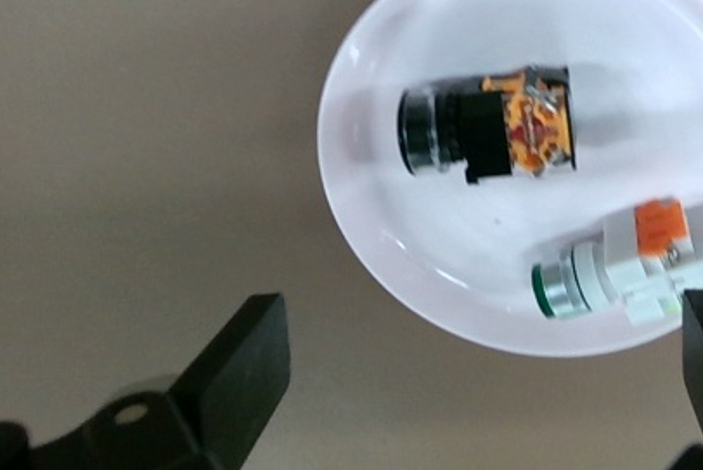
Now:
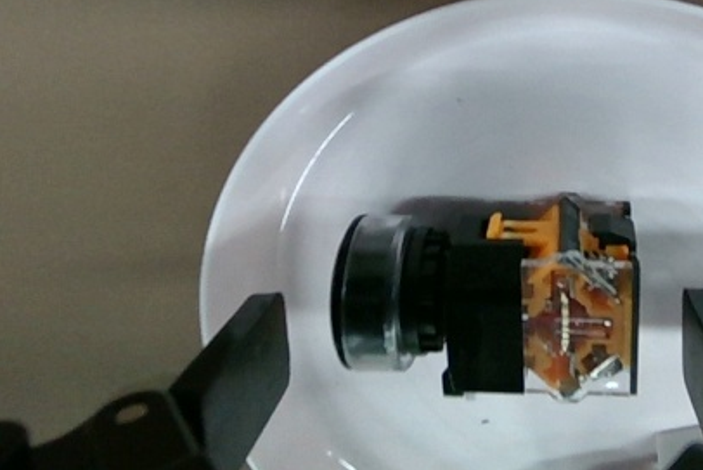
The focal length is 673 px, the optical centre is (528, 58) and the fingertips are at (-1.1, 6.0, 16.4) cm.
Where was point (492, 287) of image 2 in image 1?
[486, 113]
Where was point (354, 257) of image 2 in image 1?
[407, 110]
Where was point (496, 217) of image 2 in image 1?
[487, 79]
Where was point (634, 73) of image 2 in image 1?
out of view
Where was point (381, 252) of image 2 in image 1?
[423, 106]
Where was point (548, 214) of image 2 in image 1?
[518, 75]
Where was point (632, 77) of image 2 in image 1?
out of view
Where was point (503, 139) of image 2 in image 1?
[488, 35]
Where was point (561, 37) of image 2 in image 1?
out of view
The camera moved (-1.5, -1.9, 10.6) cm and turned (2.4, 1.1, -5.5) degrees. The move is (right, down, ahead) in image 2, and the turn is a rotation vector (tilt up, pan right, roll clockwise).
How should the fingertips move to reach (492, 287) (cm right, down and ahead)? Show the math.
In image 1: (486, 113)
Lens distortion: small
Without the rotation = (486, 113) rotated by (-2.4, -1.1, 5.5) degrees = (466, 137)
Parallax in y = 137 − 287 = -150 px
Pixels from centre = 137 − 58 = 79 px
Depth = (focal length × move down − pixels from centre × move ahead) / parallax = (673 × (-1.9) − 79 × 10.6) / (-150) = (-1278.7 − 837.4) / (-150) = -2116.1 / (-150) = 14.1 cm
Right of the camera = (x − centre x) × depth / focal length = (492 − 528) × 14.1 / 673 = -0.8 cm
Down from the camera = (y − centre y) × depth / focal length = (287 − 58) × 14.1 / 673 = 4.8 cm
Offset = (right, down, depth) − fingertips = (-0.8, 4.8, 14.1) − (-1.1, 6.0, 16.4) = (0.3, -1.2, -2.3) cm
Between the fingers? maybe
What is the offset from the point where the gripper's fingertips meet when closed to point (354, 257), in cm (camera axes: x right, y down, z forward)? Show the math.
In image 1: (407, 110)
Lens distortion: small
Without the rotation = (407, 110) rotated by (-2.4, -1.1, 5.5) degrees = (387, 126)
Parallax in y = 126 − 257 = -131 px
Pixels from centre = 126 − 58 = 68 px
Depth = (focal length × move down − pixels from centre × move ahead) / parallax = (673 × (-1.9) − 68 × 10.6) / (-131) = (-1278.7 − 720.8) / (-131) = -1999.5 / (-131) = 15.3 cm
Right of the camera = (x − centre x) × depth / focal length = (354 − 528) × 15.3 / 673 = -4.0 cm
Down from the camera = (y − centre y) × depth / focal length = (257 − 58) × 15.3 / 673 = 4.5 cm
Offset = (right, down, depth) − fingertips = (-4.0, 4.5, 15.3) − (-1.1, 6.0, 16.4) = (-2.9, -1.5, -1.1) cm
Between the fingers? maybe
